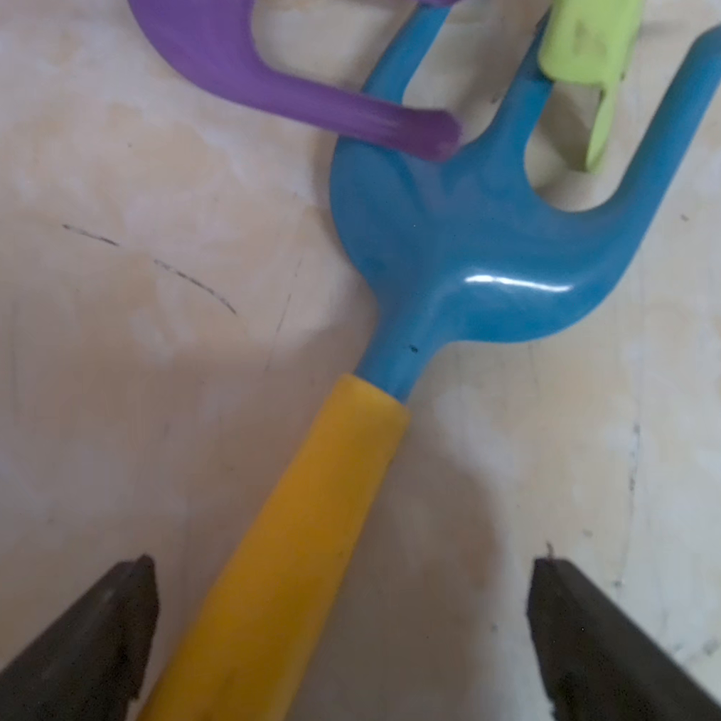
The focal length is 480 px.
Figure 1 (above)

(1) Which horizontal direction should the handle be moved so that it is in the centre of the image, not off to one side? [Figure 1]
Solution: right
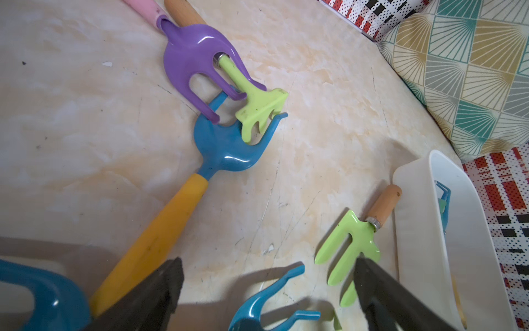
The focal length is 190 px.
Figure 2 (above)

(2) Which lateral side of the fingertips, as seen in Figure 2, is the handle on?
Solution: left
